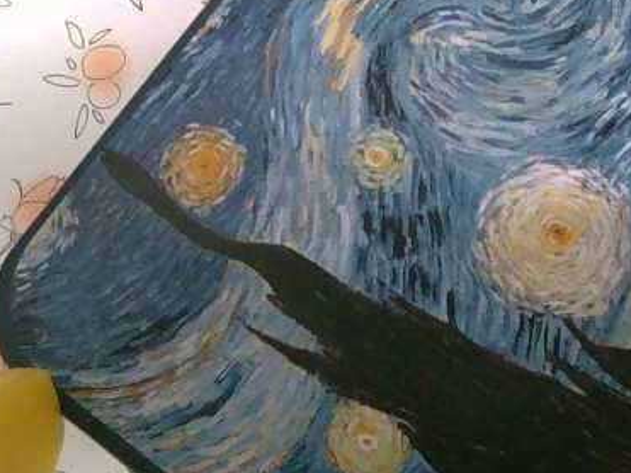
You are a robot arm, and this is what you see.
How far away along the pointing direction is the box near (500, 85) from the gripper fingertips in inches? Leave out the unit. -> 1.6
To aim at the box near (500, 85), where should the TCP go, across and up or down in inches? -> 0.8 to the right, then 1.2 up
